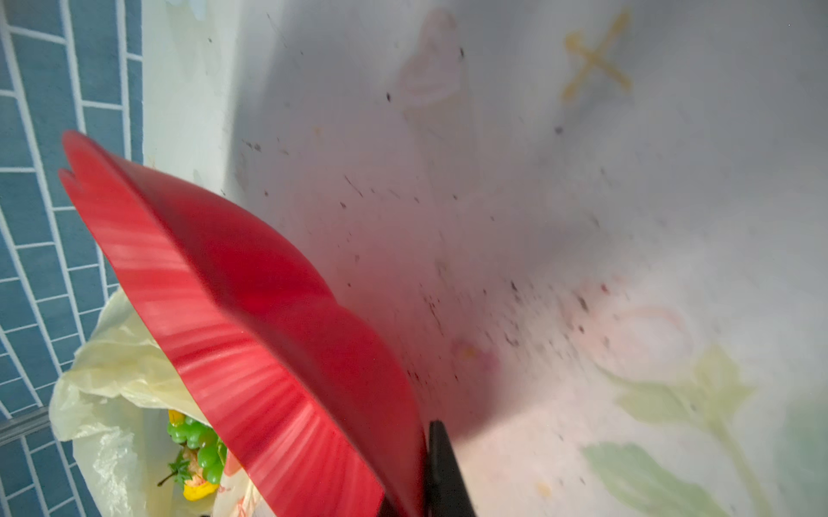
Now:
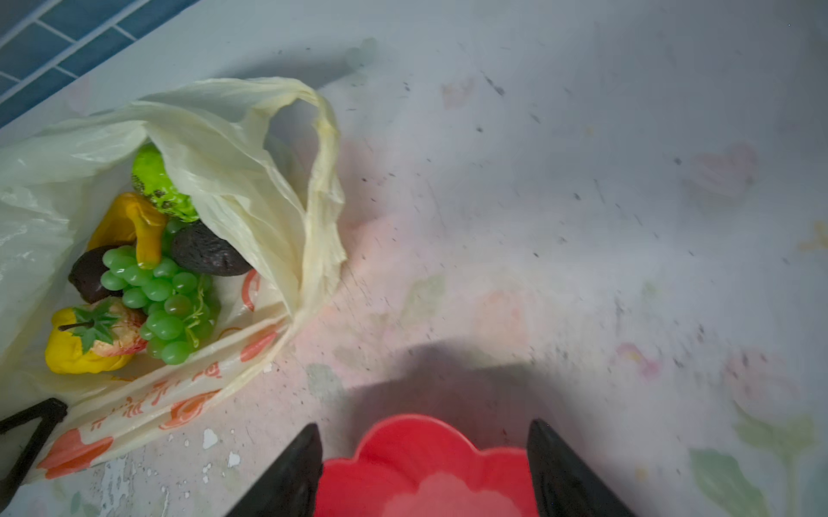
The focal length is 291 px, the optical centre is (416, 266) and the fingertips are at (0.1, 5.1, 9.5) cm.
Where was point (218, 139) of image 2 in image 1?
[114, 346]
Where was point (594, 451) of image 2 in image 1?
[489, 474]
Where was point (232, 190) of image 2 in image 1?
[130, 378]
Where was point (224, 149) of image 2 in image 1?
[121, 351]
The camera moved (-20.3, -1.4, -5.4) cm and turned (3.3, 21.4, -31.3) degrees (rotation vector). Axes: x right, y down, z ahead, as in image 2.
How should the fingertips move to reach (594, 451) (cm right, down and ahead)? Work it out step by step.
Match in image 1: (489, 474)
Lens distortion: small
Corrected for the turn = (489, 474) rotated by (-3.3, -21.4, 31.3) degrees = (249, 490)
Disparity in x = 249 - 594 = -345 px
Pixels from centre = 249 - 416 = -167 px
Depth = (focal length · move right - pixels from centre · move ahead) / disparity = (291 · (-20.3) - (-167) · (-5.4)) / (-345) = (-5907.3 - 901.8) / (-345) = -6809.1 / (-345) = 19.7 cm
Right of the camera ≈ 12.1 cm
Down from the camera ≈ 11.7 cm
From the fingertips = (right, down, depth) - fingertips = (12.1, 11.7, 19.7) - (0.1, 5.1, 9.5) = (12.0, 6.6, 10.2) cm
Between the fingers? no
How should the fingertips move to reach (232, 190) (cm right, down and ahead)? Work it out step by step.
Match in image 1: (130, 378)
Lens distortion: small
Corrected for the turn = (130, 378) rotated by (-3.3, -21.4, 31.3) degrees = (-291, 147)
Disparity in x = -291 - 232 = -523 px
Pixels from centre = -291 - 416 = -707 px
Depth = (focal length · move right - pixels from centre · move ahead) / disparity = (291 · (-20.3) - (-707) · (-5.4)) / (-523) = (-5907.3 - 3817.8) / (-523) = -9725.1 / (-523) = 18.6 cm
Right of the camera ≈ -11.8 cm
Down from the camera ≈ -4.6 cm
From the fingertips = (right, down, depth) - fingertips = (-11.8, -4.6, 18.6) - (0.1, 5.1, 9.5) = (-11.9, -9.7, 9.1) cm
Between the fingers? no
